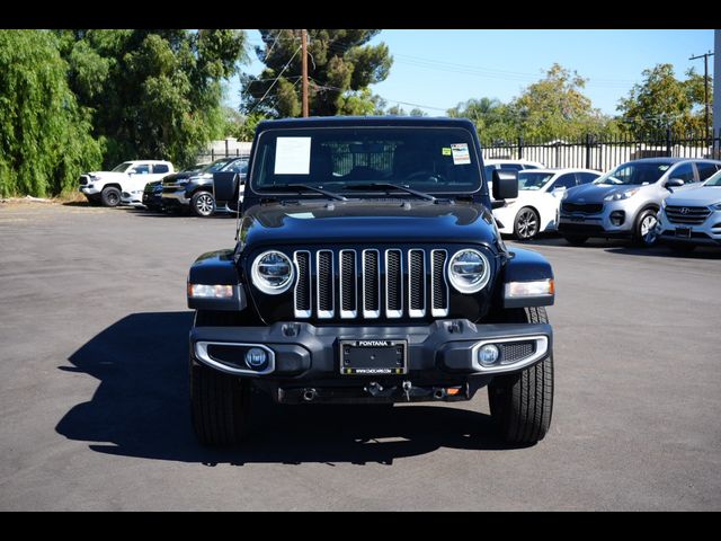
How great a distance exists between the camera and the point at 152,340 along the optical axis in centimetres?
862

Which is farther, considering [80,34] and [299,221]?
[80,34]

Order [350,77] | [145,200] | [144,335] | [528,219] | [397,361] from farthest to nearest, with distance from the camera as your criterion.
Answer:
[350,77] > [145,200] > [528,219] > [144,335] > [397,361]

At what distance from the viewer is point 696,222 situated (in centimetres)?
1545

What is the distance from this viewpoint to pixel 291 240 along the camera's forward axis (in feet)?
16.1

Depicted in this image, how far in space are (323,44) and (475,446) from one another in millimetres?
58827

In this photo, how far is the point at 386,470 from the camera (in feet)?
16.1

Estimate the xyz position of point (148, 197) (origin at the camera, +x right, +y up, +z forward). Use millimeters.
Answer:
(-6878, 2354, 30656)

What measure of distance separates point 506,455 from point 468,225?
1.27 m

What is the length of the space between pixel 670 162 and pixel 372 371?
15.2 metres

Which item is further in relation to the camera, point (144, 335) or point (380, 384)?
point (144, 335)

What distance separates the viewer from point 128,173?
34.2m

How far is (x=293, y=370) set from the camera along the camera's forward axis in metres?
4.63

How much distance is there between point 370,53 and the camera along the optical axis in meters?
63.8

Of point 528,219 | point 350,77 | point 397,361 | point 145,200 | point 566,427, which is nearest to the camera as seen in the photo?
point 397,361

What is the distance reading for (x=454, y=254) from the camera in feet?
16.2

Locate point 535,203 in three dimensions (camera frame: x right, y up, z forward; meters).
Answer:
(3.60, 1.38, 19.47)

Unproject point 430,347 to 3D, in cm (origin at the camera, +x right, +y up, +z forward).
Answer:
(35, -38, 467)

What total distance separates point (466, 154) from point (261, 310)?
7.11 ft

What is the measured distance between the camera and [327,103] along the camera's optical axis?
63094 mm

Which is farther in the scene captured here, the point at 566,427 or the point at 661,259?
the point at 661,259

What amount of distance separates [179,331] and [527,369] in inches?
189

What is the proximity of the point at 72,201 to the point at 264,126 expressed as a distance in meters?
31.3
